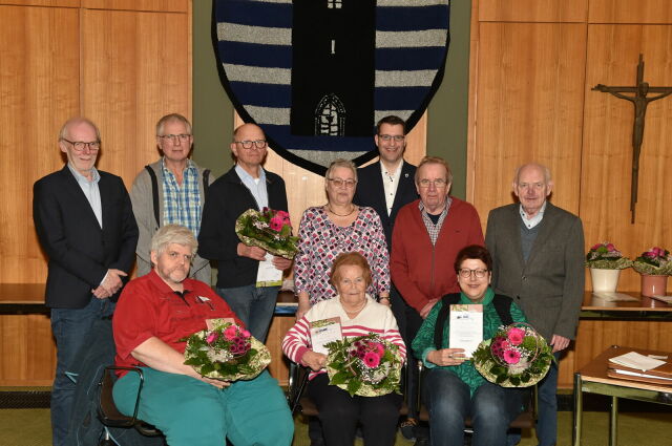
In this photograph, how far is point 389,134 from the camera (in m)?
4.36

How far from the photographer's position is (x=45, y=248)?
12.6 feet

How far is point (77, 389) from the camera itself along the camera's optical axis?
3295 mm

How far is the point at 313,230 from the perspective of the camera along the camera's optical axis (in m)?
4.05

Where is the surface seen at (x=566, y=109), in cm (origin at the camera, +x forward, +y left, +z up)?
(553, -191, 94)

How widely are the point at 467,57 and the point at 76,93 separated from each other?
320 centimetres

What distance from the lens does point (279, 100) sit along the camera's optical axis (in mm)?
5430

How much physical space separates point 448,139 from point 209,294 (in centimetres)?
274

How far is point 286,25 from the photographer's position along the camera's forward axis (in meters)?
5.40

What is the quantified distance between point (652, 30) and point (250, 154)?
360cm

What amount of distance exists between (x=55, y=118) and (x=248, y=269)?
2407mm

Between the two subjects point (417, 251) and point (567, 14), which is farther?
point (567, 14)

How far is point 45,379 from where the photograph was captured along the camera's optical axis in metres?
5.58

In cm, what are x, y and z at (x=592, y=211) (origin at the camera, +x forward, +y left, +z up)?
(562, -217, 10)

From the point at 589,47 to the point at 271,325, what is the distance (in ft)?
11.5

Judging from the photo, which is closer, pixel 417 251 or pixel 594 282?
pixel 417 251

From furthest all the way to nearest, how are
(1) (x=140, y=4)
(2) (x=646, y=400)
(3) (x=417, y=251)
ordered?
(1) (x=140, y=4), (3) (x=417, y=251), (2) (x=646, y=400)

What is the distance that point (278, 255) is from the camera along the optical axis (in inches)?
159

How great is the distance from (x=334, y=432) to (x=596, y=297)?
2838 millimetres

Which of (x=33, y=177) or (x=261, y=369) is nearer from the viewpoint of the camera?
(x=261, y=369)

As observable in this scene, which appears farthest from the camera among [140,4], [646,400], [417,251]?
[140,4]

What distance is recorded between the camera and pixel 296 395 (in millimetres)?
3691

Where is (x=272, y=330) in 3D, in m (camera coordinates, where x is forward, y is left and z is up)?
(5.64, 0.54, -0.91)
